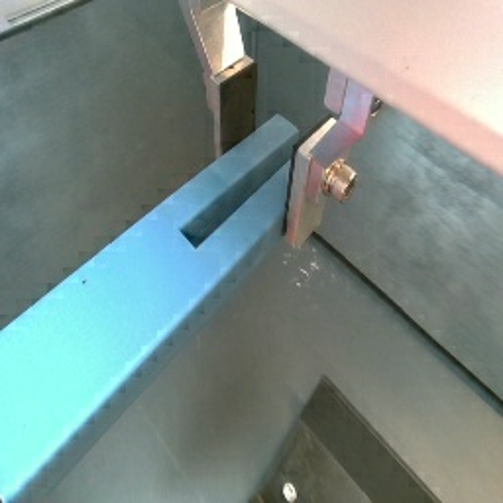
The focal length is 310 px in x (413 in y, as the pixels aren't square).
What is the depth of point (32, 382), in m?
0.087
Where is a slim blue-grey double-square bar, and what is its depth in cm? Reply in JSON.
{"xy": [63, 362], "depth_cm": 9.0}
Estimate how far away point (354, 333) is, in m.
0.342
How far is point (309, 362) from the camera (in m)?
0.326
